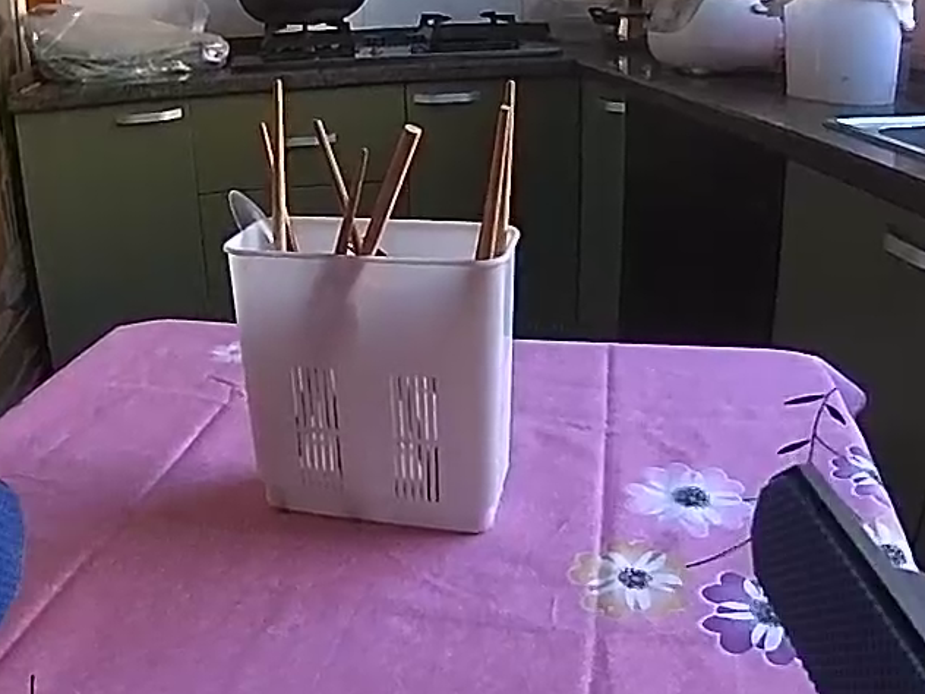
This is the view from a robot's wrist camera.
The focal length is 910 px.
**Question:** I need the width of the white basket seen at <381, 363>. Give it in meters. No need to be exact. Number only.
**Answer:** 0.14

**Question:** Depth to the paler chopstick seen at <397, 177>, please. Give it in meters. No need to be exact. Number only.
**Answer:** 0.42

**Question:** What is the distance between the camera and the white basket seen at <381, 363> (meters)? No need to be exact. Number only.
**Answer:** 0.45

